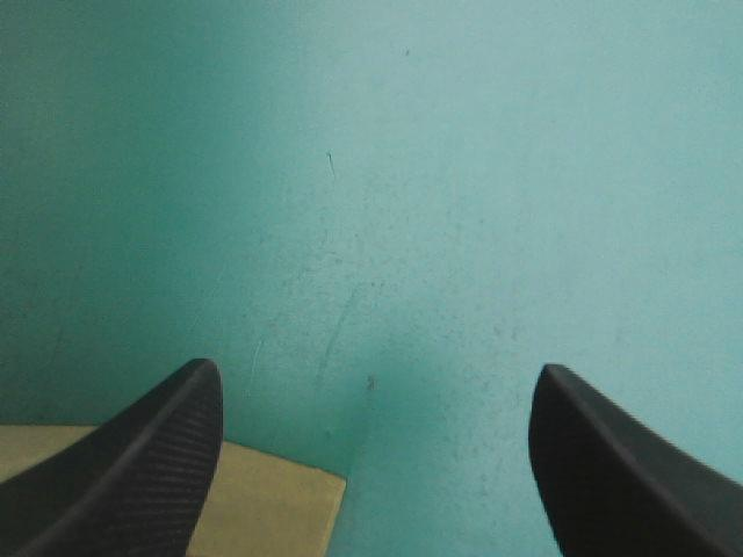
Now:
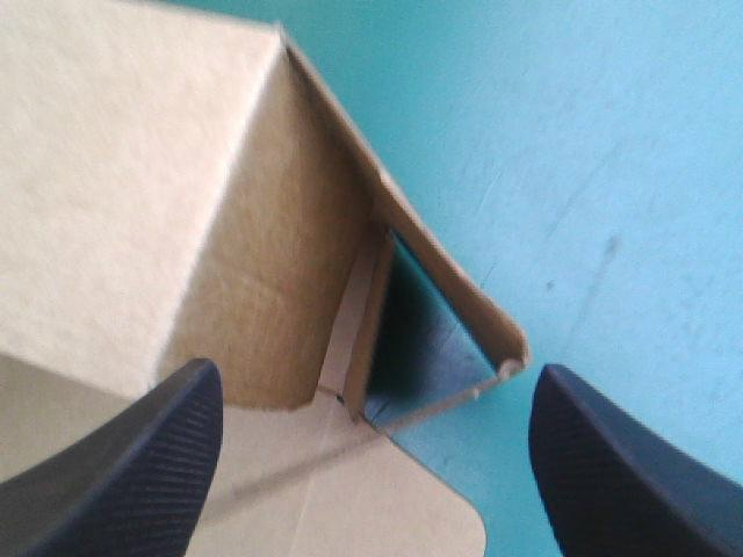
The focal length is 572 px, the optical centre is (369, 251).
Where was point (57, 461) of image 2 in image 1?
on the gripper
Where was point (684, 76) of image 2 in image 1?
[391, 220]
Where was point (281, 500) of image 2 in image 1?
out of view
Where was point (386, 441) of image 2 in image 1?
out of view
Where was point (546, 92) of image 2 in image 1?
[284, 254]
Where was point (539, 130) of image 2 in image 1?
[286, 290]
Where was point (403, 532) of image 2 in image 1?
out of view
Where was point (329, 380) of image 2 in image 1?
out of view
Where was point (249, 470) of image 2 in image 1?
out of view
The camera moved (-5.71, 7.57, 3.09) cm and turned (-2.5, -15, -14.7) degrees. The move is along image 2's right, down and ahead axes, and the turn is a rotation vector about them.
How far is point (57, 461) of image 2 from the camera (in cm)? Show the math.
Same point in image 1: it moves with the camera, so can't triangulate
Depth by eye ≈ 8.0 cm
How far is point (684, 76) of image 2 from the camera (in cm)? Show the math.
Same point in image 1: (391, 220)
Lens distortion: small
Corrected for the turn = (391, 220) rotated by (2.5, 15, 14.7) degrees = (556, 220)
Parallax in y = 220 - 76 = 144 px
Pixels from centre = 220 - 251 = -31 px
Depth = (focal length * move down - pixels from centre * move ahead) / parallax = (572 * 7.57 - (-31) * 3.09) / 144 = (4330.04 - (-95.79)) / 144 = 4425.83 / 144 = 30.7 cm
